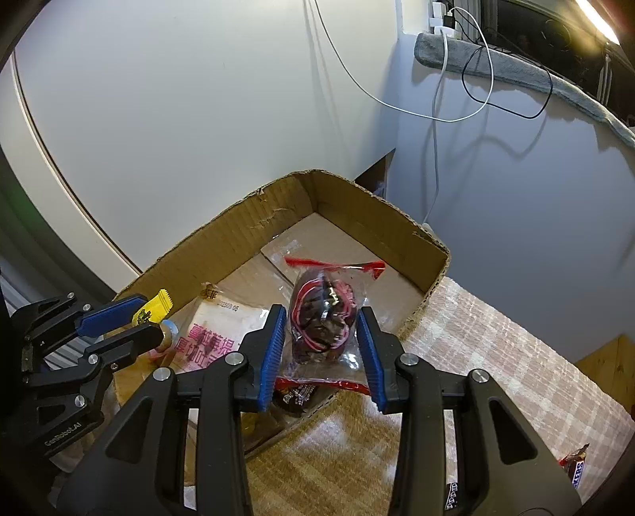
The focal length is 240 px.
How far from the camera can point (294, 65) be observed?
263 millimetres

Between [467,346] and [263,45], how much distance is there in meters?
0.386

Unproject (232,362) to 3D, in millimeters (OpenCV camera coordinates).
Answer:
(-30, 38, 73)

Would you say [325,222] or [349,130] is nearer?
[325,222]

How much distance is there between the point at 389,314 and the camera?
0.633 ft

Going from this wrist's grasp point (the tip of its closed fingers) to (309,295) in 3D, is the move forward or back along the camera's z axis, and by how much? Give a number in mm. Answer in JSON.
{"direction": "back", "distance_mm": 18}

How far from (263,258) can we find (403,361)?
0.194 m

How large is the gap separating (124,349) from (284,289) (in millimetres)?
148

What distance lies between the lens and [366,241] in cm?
23.3

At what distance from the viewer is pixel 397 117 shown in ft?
1.730

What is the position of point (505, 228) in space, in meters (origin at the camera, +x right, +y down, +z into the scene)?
(0.475, -0.056, 0.490)

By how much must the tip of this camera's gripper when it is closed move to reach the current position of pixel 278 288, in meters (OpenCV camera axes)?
(-0.039, -0.002, 0.092)

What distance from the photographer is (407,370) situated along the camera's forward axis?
0.070 meters

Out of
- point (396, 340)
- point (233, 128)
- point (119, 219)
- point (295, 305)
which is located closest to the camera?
point (396, 340)

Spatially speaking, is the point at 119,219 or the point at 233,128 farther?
the point at 233,128

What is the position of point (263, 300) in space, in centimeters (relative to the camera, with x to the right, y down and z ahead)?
(-5.0, 4.6, 21.6)

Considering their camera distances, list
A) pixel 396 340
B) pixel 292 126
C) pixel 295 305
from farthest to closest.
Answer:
pixel 292 126 > pixel 295 305 > pixel 396 340

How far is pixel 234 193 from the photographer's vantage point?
313 mm

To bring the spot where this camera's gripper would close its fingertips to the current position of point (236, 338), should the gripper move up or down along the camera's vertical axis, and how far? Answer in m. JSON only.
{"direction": "down", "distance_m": 0.024}

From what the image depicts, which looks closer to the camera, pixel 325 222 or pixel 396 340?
pixel 396 340

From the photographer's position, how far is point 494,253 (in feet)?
1.822

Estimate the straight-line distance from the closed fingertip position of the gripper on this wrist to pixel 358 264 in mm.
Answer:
89

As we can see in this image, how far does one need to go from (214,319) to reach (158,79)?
0.234 meters

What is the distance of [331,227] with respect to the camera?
0.259m

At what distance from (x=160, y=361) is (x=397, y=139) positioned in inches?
26.50

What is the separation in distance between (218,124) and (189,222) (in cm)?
12.7

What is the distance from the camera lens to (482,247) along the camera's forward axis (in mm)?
582
